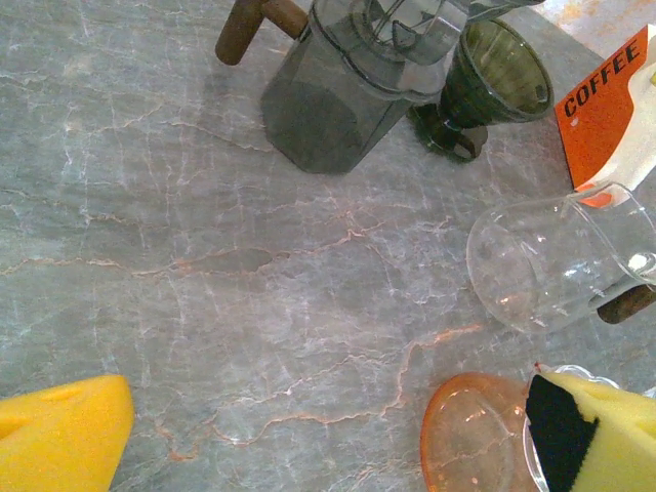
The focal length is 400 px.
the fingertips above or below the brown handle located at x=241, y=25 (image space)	Below
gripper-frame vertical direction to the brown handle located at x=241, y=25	Up
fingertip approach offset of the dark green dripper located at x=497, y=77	0.340 meters
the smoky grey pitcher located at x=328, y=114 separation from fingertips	0.200 meters
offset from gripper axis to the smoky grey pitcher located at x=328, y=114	Left 0.001 meters and up 0.037 meters
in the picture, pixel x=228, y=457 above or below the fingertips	Below
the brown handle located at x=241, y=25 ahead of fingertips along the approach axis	0.220 meters
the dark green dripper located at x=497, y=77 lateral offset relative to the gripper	Right 0.157 meters
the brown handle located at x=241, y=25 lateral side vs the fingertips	Left
